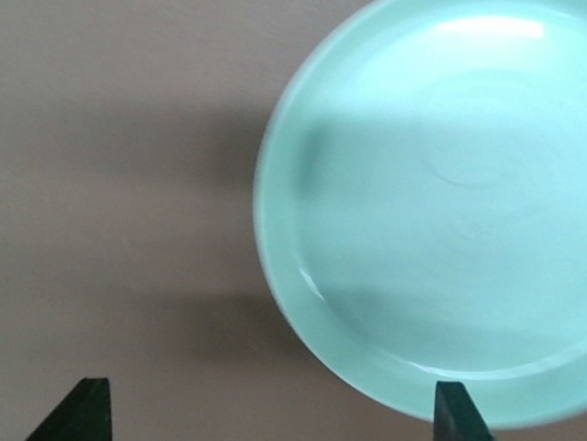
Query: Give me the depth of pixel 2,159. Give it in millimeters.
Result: 244 mm
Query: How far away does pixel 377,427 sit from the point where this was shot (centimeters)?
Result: 26 cm
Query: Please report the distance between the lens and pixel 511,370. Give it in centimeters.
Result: 24 cm
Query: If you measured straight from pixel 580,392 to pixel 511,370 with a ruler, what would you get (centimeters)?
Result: 3 cm
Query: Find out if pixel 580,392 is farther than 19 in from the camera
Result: no
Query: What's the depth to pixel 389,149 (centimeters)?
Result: 22 cm
